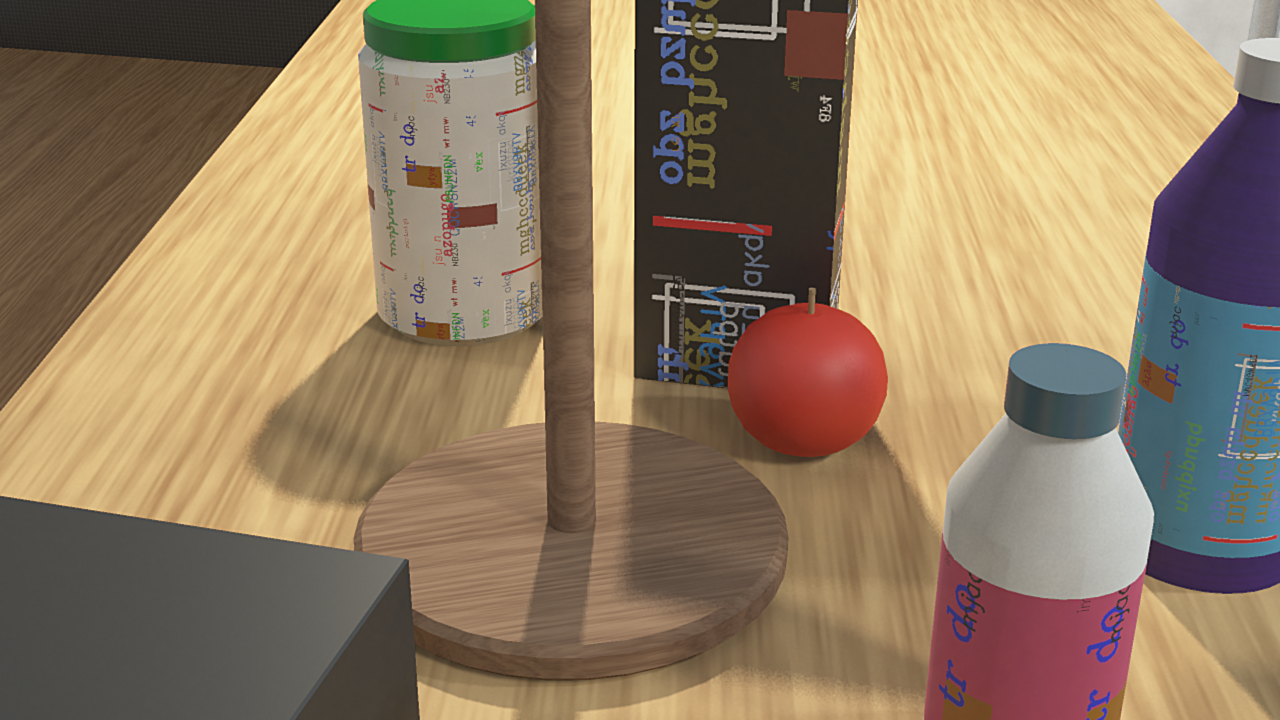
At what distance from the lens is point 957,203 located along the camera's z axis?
905mm

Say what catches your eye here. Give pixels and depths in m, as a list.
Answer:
- jar [453,167]: 0.694 m

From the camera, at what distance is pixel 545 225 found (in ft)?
1.716

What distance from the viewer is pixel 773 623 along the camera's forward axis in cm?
54.7

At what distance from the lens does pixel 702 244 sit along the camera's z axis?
67.4cm

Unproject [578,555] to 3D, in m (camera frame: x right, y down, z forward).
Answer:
(-0.021, 0.067, 0.558)

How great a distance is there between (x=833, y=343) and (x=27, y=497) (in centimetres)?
31.4

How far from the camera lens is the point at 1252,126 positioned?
0.514 metres

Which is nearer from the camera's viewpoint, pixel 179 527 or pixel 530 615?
pixel 179 527

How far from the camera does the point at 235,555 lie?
0.458 meters

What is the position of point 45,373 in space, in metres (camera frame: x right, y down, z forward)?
(-0.262, 0.006, 0.712)

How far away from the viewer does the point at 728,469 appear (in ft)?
2.006

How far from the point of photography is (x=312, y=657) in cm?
41.5

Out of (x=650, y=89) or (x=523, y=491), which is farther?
(x=650, y=89)

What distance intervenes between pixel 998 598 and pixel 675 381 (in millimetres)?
293

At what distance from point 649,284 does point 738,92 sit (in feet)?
0.308

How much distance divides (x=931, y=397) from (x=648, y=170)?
0.514ft

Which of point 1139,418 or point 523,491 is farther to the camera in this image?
point 523,491
